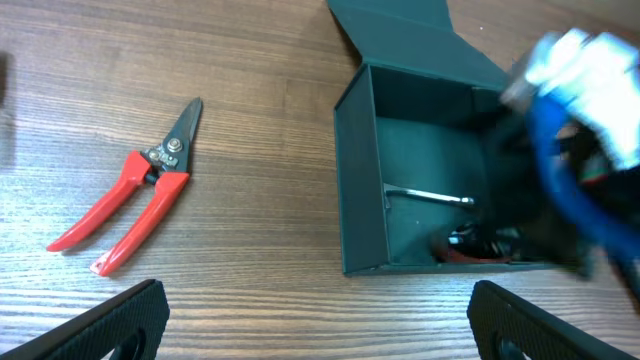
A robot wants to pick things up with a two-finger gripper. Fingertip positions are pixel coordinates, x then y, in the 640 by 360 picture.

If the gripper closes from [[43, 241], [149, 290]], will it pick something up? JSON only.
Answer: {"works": false, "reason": "off_balance"}

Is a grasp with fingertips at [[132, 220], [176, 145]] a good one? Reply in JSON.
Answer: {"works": false, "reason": "too_narrow"}

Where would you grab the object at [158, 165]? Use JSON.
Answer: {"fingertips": [[119, 154], [194, 197]]}

